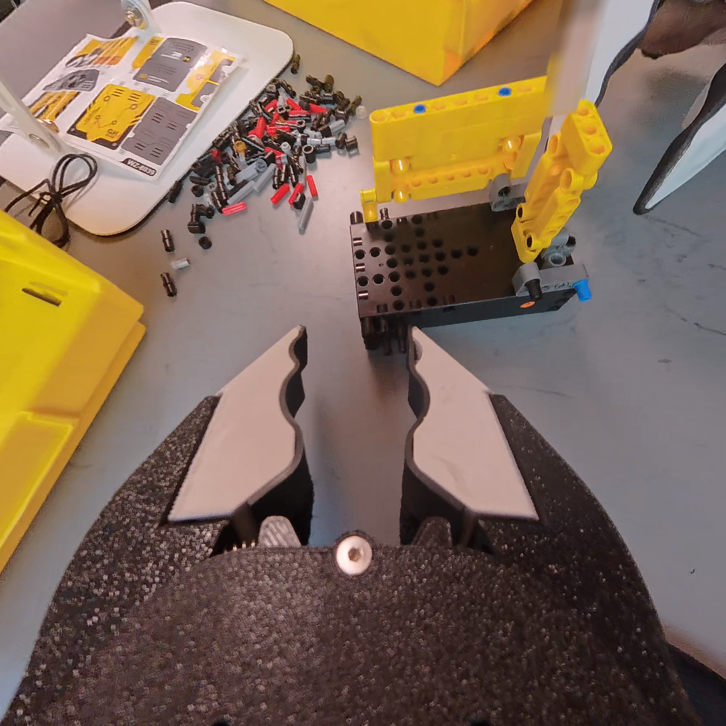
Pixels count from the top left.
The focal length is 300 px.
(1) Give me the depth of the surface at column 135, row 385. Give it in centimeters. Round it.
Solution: Looks like 18 centimeters.
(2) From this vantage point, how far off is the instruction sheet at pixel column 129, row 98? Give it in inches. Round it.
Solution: 9 inches.
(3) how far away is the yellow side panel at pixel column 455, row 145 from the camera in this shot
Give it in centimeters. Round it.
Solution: I'd estimate 13 centimeters.
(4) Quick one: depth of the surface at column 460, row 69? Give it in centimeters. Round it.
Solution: Roughly 22 centimeters from the viewpoint.
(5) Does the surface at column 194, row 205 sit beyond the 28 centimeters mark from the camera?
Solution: No
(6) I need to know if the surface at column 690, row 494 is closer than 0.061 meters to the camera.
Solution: No
